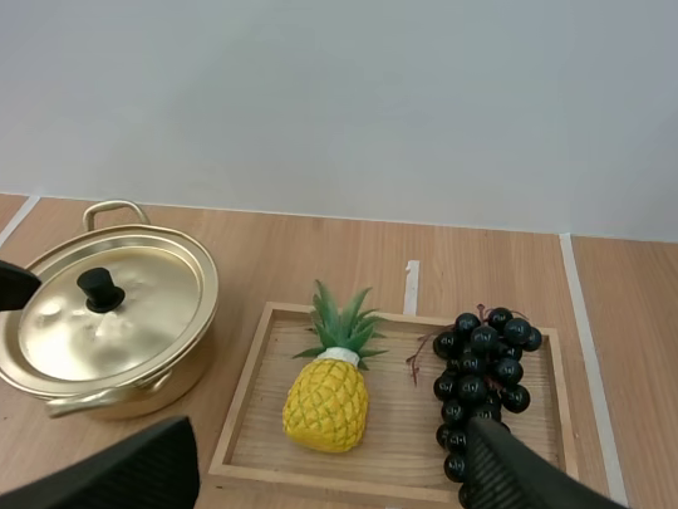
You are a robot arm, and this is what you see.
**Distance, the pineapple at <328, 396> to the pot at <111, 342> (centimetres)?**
My estimate is 16.5 centimetres.

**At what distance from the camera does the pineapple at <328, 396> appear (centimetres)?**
Roughly 33.7 centimetres from the viewpoint.

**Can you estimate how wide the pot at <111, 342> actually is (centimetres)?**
About 16.8 centimetres, judging by the image.

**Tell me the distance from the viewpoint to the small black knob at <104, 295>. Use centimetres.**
Roughly 36.3 centimetres from the viewpoint.

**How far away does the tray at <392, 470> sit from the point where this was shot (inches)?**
It's about 14.3 inches away.

